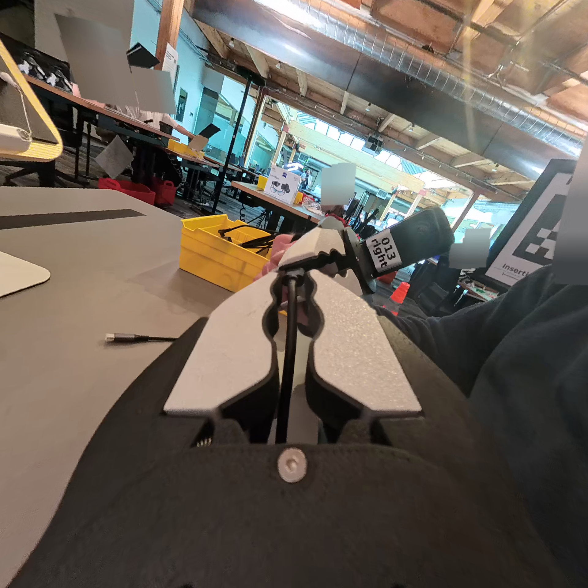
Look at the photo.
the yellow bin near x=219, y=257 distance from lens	49 centimetres
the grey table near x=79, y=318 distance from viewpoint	31 centimetres
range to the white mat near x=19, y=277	33 centimetres
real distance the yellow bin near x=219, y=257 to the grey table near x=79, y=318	24 centimetres
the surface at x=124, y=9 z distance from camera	474 centimetres
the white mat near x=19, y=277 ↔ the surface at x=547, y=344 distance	64 centimetres
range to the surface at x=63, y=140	214 centimetres
